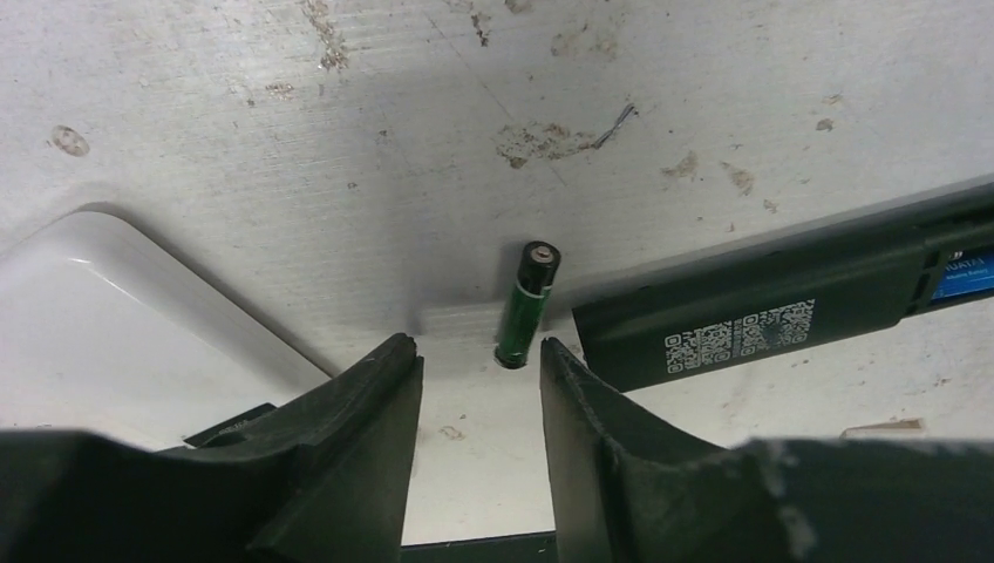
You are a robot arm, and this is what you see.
Tell me the sideways distance I'd have to cover to line up with the green-labelled battery located at [539, 255]. [cm]
Answer: Right by 1.7 centimetres
What's the depth of the blue battery located at [967, 276] in this frame?
Options: 13.6 centimetres | 8.1 centimetres
Answer: 13.6 centimetres
Looking at the image, is the blue battery located at [967, 276] situated on the gripper's left or right?
Options: left | right
Answer: right
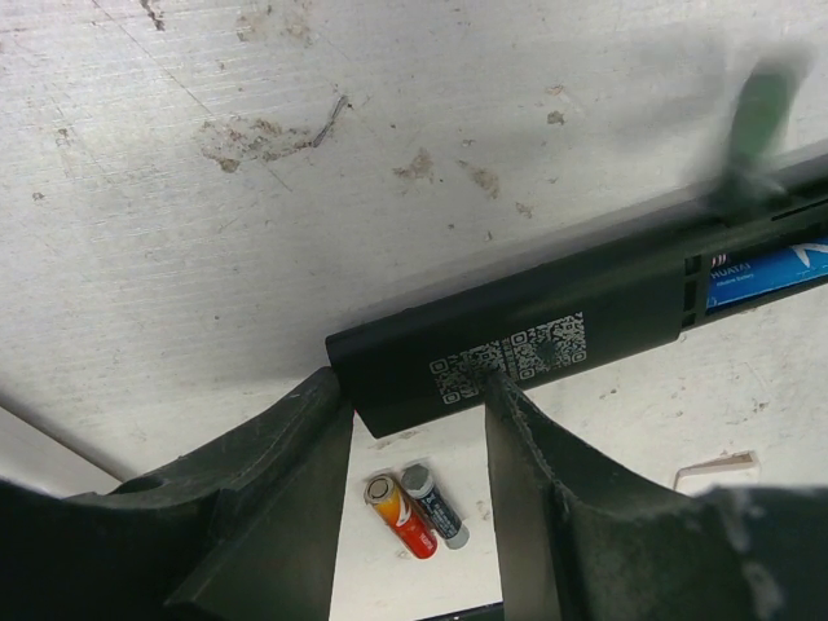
Tell me the sideways distance I'd have to cover to line up with the reddish-orange battery located at [386, 497]. [cm]
Answer: Left by 1.0 centimetres
What's the depth of the blue battery located at [797, 264] in this frame?
Options: 7.8 centimetres | 4.3 centimetres | 2.3 centimetres | 14.4 centimetres
Answer: 14.4 centimetres
Looking at the image, is the blue battery located at [797, 264] situated on the gripper's left or right?
Options: right | left
Answer: right
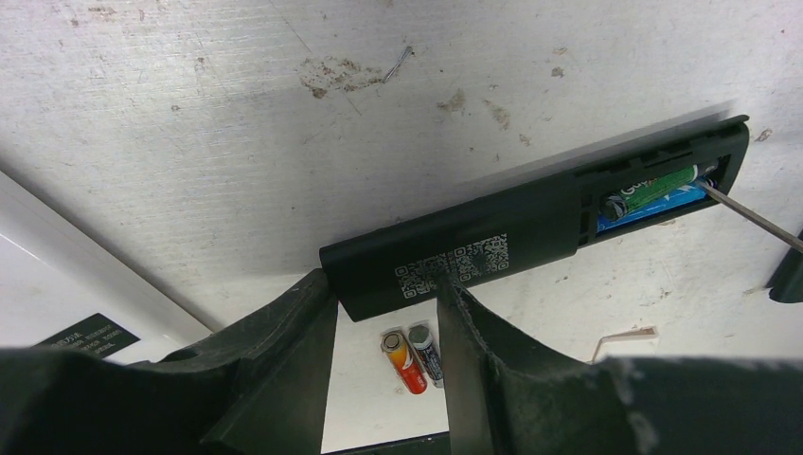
Tell me the sideways distance I'd have to cover to line up with the green battery located at [633, 196].
Options: left by 8.6 centimetres | right by 8.6 centimetres
Answer: right by 8.6 centimetres
What's the depth of the blue battery located at [689, 193] in this frame?
Options: 14.7 centimetres | 7.0 centimetres | 3.3 centimetres
Answer: 14.7 centimetres
Looking at the image, is the blue battery located at [689, 193] situated on the gripper's left or right?
Options: left | right
Answer: right
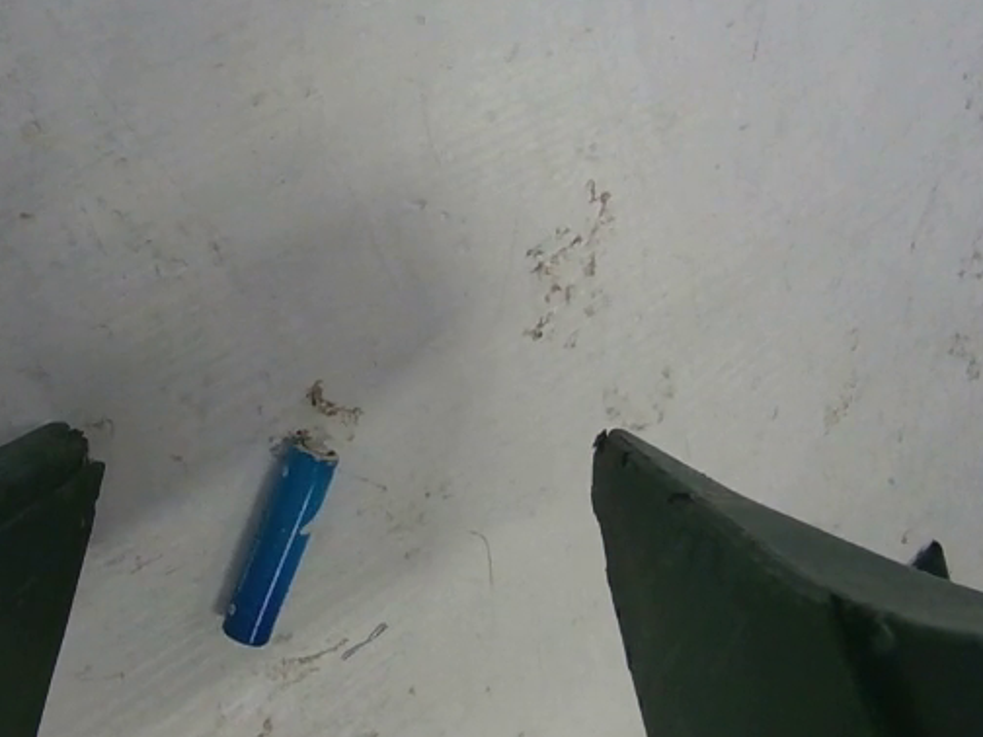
Tell me the sideways distance I'd have to cover to line up with the blue battery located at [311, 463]. [cm]
Answer: Left by 0.6 centimetres
What's the depth of the blue battery in this frame?
Options: 24.7 centimetres | 17.0 centimetres
Answer: 17.0 centimetres
